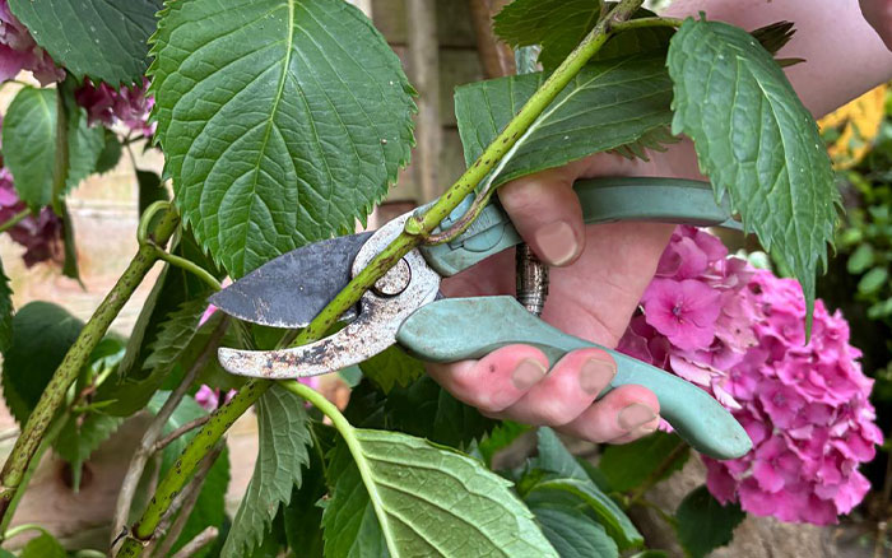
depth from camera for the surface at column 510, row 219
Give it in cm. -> 47.9 centimeters
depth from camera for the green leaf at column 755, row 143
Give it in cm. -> 38.0 centimeters
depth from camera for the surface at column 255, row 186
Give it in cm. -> 42.6 centimeters
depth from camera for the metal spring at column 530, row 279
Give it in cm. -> 50.2 centimeters
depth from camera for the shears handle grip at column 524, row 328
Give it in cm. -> 48.0 centimeters
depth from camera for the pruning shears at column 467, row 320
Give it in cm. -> 46.9 centimeters
